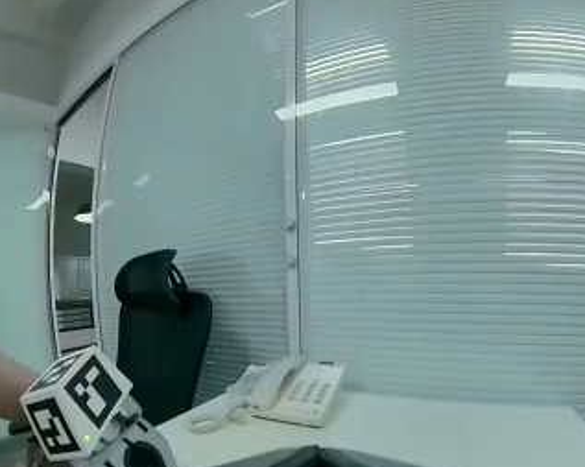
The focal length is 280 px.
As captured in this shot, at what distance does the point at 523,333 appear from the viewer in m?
0.436

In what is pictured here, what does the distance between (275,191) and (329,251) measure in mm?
238

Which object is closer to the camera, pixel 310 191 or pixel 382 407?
pixel 382 407

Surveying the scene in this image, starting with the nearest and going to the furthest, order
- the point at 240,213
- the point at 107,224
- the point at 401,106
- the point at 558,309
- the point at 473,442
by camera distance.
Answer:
the point at 473,442, the point at 558,309, the point at 401,106, the point at 240,213, the point at 107,224

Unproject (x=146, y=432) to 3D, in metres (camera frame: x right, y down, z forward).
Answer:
(-0.172, 0.206, 0.243)

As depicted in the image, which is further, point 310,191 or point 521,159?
point 310,191

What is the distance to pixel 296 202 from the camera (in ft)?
2.471

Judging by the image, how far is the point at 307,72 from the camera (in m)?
0.814

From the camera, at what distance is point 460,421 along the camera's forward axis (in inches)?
14.50

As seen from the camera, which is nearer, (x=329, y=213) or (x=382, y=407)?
(x=382, y=407)

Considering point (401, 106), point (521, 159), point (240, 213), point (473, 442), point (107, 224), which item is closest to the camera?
point (473, 442)

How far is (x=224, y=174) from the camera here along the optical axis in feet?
2.967

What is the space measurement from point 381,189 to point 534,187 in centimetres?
34.3

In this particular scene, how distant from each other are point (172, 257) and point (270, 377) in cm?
45.3

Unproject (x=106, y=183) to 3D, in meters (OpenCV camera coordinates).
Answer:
(-0.908, -0.282, 1.313)

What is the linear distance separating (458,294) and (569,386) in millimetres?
332

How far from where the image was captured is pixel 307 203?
0.738 m

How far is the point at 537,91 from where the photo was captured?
0.506 meters

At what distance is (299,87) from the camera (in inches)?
32.12

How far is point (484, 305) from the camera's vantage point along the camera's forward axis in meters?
0.489

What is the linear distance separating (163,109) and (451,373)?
136.3 cm

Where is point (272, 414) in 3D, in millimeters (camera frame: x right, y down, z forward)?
(-47, 328, 444)

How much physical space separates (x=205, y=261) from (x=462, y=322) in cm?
75.5
